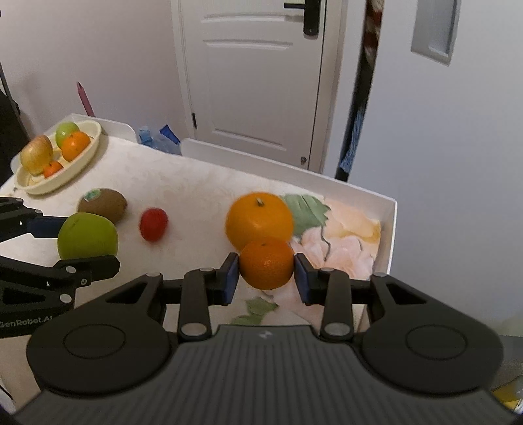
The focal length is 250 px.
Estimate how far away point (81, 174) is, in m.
0.31
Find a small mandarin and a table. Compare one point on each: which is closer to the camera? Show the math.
Small mandarin: at (266, 263), depth ~ 12.7 cm
Table: at (195, 195), depth ~ 27.3 cm
Depths: 12.7 < 27.3
Answer: small mandarin
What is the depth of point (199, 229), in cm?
24.0
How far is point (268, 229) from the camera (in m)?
0.19
